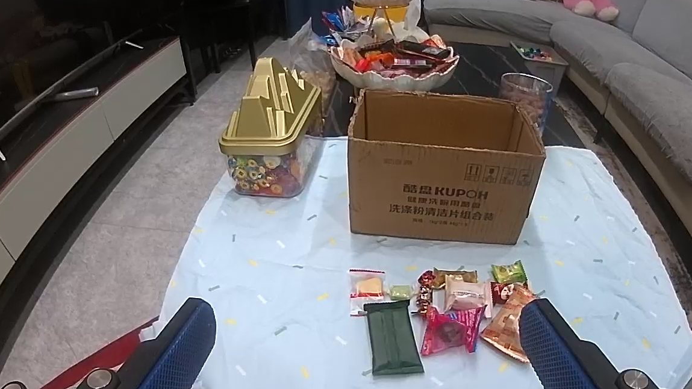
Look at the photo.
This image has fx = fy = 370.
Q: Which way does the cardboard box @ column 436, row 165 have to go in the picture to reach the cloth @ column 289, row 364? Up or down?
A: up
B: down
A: B
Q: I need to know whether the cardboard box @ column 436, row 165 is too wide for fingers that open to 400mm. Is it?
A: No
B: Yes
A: A
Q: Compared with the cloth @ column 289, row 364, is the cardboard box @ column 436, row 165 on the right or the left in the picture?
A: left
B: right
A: B
